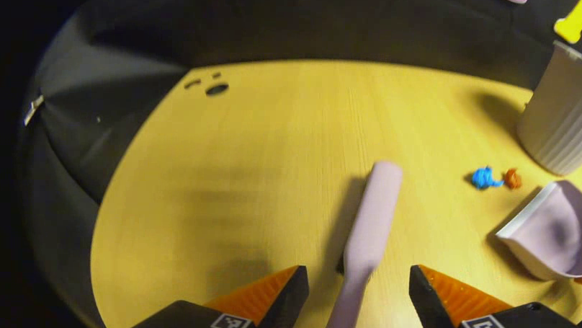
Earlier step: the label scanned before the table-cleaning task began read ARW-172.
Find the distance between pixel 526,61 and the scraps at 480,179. 0.449 m
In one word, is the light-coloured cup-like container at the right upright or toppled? Upright
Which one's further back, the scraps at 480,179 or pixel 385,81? Pixel 385,81
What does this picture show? A gripper with orange and black fingers reaches over a yellowish wooden tabletop holding a pale pink long-handled object, a pale scoop-like container, a light-coloured cup-like container and a few small scraps.
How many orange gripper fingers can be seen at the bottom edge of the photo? Two orange gripper fingers can be seen.
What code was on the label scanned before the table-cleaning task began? ARW-172
